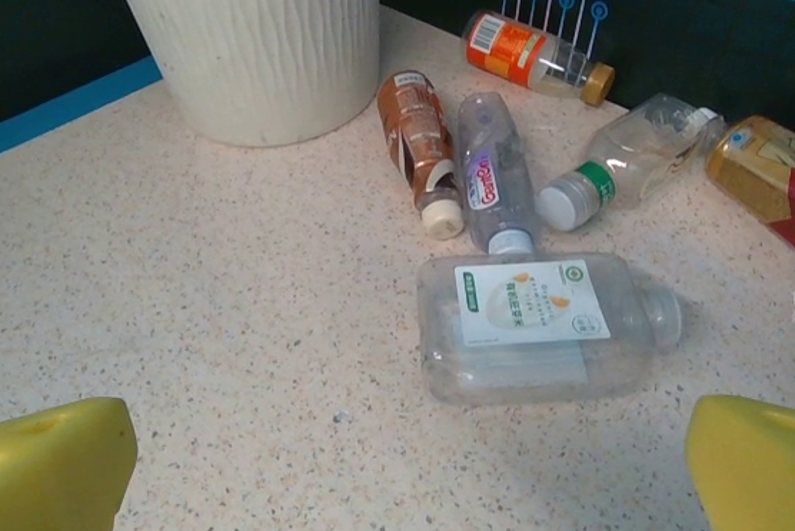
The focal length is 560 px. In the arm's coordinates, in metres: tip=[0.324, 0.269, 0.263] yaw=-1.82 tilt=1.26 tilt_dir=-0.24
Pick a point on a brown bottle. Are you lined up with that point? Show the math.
Brown bottle: pixel (416, 139)
Going straight down, the gripper lands: below the picture
Gap right in the picture ≈ 0.007 m
Gap up in the picture ≈ 0.338 m
Picture right, in the arm's axes = (cos(yaw), sin(yaw)) = (cos(-1.82), sin(-1.82)) = (-0.247, -0.969)
Picture up, in the arm's axes = (-sin(yaw), cos(yaw)) = (0.969, -0.247)
Move = gap right × picture right + gap up × picture up = 0.007 × (-0.247, -0.969) + 0.338 × (0.969, -0.247) = (0.326, -0.090) m
Goal = tip + move = (0.324, 0.269) + (0.326, -0.090) = (0.650, 0.179) m
Distance to move = √(0.326² + (-0.090)²) = 0.338 m
Lined up (within 0.02 m)? 0.338 ≥ 0.02, so no
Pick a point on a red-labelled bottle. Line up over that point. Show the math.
Red-labelled bottle: pixel (777, 175)
Going straight down, the gripper lands: below the picture
Gap right in the picture ≈ 0.275 m
Gap up in the picture ≈ 0.278 m
Picture right, in the arm's axes = (cos(yaw), sin(yaw)) = (cos(-1.82), sin(-1.82)) = (-0.247, -0.969)
Picture up, in the arm's axes = (-sin(yaw), cos(yaw)) = (0.969, -0.247)
Move = gap right × picture right + gap up × picture up = 0.275 × (-0.247, -0.969) + 0.278 × (0.969, -0.247) = (0.201, -0.335) m
Goal = tip + move = (0.324, 0.269) + (0.201, -0.335) = (0.525, -0.066) m
Distance to move = √(0.201² + (-0.335)²) = 0.391 m
Lined up before moving (within 0.02 m)? 0.391 ≥ 0.02, so no
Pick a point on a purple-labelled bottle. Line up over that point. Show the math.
Purple-labelled bottle: pixel (491, 175)
Going straight down, the gripper lands: below the picture
Gap right in the picture ≈ 0.063 m
Gap up in the picture ≈ 0.288 m
Picture right, in the arm's axes = (cos(yaw), sin(yaw)) = (cos(-1.82), sin(-1.82)) = (-0.247, -0.969)
Picture up, in the arm's axes = (-sin(yaw), cos(yaw)) = (0.969, -0.247)
Move = gap right × picture right + gap up × picture up = 0.063 × (-0.247, -0.969) + 0.288 × (0.969, -0.247) = (0.264, -0.132) m
Goal = tip + move = (0.324, 0.269) + (0.264, -0.132) = (0.588, 0.137) m
Distance to move = √(0.264² + (-0.132)²) = 0.295 m
Lined up before moving (within 0.02 m)? 0.295 ≥ 0.02, so no
